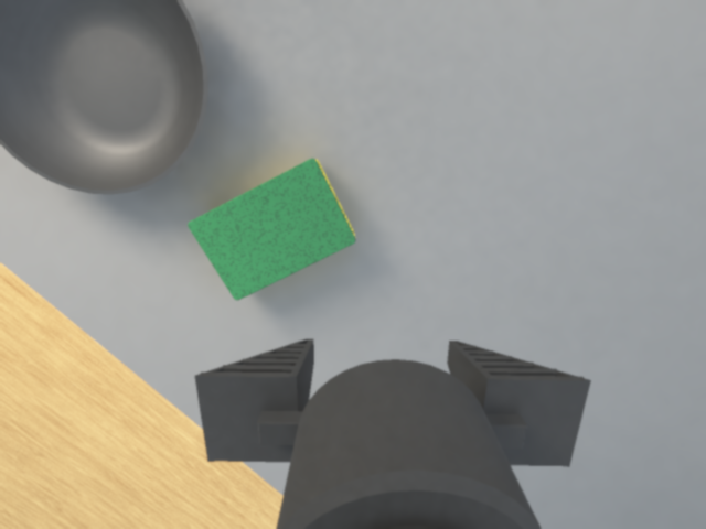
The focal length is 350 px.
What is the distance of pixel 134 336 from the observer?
1.032 feet

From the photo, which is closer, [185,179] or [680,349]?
[185,179]

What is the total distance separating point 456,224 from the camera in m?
0.297

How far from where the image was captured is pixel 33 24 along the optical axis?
238 mm

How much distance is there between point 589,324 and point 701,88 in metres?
0.208

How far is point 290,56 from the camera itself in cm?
25.8

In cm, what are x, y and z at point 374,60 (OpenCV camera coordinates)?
(1.6, -15.3, 26.1)

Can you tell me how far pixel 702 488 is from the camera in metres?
0.388

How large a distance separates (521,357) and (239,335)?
0.870ft

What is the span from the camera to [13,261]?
0.292 metres

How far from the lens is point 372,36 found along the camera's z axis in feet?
0.843

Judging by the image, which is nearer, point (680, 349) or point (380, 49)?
point (380, 49)

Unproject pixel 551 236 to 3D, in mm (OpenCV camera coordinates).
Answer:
(171, -24, 303)

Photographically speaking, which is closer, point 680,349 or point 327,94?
point 327,94

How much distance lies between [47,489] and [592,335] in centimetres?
196.1

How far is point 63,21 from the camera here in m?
0.243

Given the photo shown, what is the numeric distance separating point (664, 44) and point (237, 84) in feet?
1.063
